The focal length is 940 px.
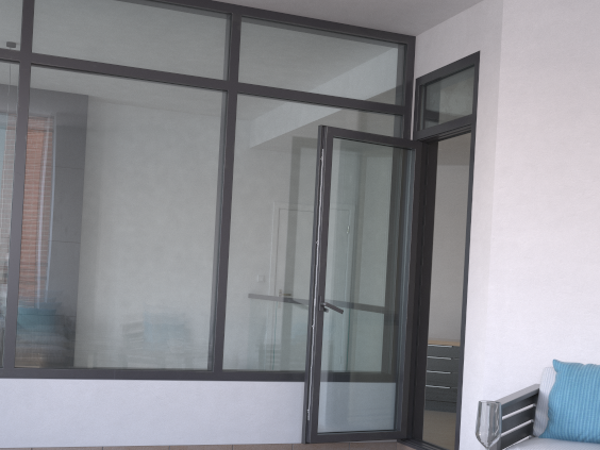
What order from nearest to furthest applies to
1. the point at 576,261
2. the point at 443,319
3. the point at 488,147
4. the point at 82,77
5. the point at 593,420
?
the point at 593,420 < the point at 576,261 < the point at 488,147 < the point at 82,77 < the point at 443,319

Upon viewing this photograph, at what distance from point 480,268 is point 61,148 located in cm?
259

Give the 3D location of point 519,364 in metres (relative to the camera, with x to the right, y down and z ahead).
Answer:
(1.24, 0.79, 5.22)

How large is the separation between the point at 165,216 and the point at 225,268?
1.61 feet

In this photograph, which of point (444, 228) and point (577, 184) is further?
point (444, 228)

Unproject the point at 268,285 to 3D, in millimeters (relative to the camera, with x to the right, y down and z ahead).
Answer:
(-202, 398, 6195)

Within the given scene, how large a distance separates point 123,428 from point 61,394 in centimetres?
43

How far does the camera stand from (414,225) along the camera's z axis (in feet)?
20.7

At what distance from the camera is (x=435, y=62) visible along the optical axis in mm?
6256

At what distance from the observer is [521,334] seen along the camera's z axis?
5.23 metres

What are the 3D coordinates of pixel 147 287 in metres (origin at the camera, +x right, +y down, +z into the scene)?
(-0.94, 0.39, 5.95)

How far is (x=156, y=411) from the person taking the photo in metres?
5.87

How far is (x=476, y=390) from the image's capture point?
5378mm

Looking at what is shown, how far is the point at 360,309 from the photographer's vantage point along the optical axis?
614cm

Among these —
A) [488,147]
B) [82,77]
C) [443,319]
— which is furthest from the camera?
[443,319]

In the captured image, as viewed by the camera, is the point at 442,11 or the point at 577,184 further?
the point at 442,11

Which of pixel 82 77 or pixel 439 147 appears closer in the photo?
pixel 82 77

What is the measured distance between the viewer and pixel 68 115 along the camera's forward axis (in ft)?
19.2

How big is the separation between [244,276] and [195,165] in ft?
2.51

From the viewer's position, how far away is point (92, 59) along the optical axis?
5920mm

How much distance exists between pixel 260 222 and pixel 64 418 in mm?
1703

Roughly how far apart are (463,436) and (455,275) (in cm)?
507

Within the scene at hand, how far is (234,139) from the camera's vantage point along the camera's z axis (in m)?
6.15
